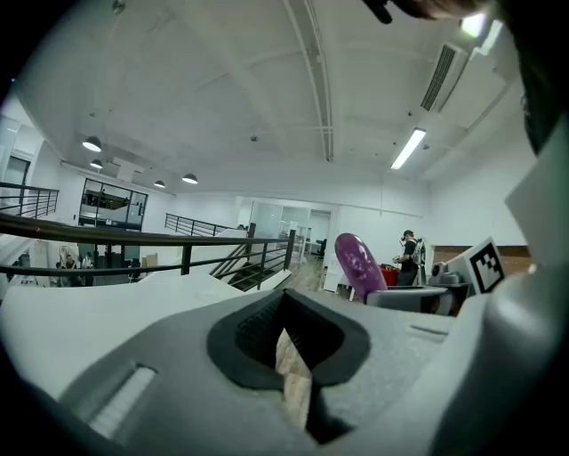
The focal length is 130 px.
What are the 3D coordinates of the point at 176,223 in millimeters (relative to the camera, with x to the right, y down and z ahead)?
(-5407, -133, 5640)

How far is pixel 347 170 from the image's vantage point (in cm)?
354.8

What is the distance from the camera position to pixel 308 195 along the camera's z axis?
3.817 metres

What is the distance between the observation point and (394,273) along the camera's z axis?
7.498 feet

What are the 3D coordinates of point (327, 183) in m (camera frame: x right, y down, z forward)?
(1.237, -1.240, 3.694)

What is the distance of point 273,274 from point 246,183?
3146 mm

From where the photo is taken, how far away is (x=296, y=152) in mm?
3825

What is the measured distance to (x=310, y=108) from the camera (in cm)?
215.5

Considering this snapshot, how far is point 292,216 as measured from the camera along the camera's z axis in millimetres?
5843

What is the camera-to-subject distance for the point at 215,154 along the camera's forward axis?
13.352 ft

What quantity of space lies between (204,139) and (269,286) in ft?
14.400

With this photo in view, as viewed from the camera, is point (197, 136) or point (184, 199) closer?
point (197, 136)

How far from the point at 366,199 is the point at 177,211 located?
8.196 meters

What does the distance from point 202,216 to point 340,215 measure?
17.911 feet

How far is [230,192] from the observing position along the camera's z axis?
4.584 meters

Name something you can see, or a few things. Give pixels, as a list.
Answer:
- person (410,254)
- eggplant (361,265)

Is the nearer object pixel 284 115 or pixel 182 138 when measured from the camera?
pixel 284 115

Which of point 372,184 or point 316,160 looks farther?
point 316,160
